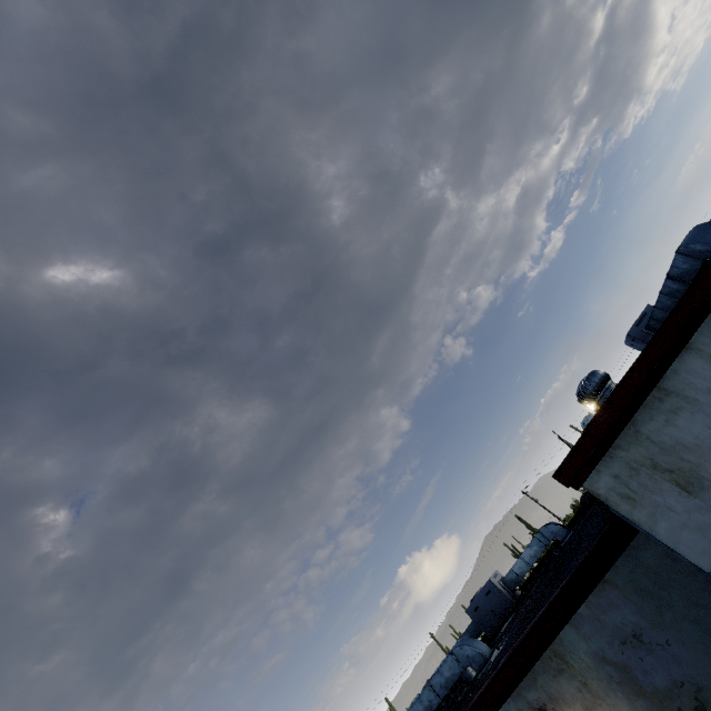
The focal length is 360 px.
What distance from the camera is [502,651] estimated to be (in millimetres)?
7441

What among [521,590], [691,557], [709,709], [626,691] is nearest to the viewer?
[691,557]

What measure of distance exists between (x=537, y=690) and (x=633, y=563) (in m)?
2.21

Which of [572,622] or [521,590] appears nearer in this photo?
[572,622]

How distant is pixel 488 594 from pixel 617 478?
32.5ft

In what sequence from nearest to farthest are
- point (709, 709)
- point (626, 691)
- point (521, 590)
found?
point (709, 709) → point (626, 691) → point (521, 590)

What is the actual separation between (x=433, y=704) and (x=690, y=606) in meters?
6.86

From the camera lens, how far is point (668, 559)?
4.40 m

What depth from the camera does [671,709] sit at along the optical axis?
13.6 ft

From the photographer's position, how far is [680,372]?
11.4ft

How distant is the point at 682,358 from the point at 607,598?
3.35 meters

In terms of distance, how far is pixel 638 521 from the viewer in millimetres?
3432

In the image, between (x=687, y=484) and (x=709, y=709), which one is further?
(x=709, y=709)

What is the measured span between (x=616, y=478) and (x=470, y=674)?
28.7 feet

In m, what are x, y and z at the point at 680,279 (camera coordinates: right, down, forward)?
(6.14, -1.44, 6.72)

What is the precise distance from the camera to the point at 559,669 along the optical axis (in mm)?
4770

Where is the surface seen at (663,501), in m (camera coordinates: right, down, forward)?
(2.91, 1.38, 3.36)

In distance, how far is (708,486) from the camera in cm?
322

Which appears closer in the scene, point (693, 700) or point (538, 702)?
point (693, 700)

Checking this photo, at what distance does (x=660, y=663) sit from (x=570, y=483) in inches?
110

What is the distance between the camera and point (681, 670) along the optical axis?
4160 millimetres

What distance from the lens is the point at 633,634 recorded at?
444 cm

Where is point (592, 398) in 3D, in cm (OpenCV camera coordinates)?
(380, 69, 570)
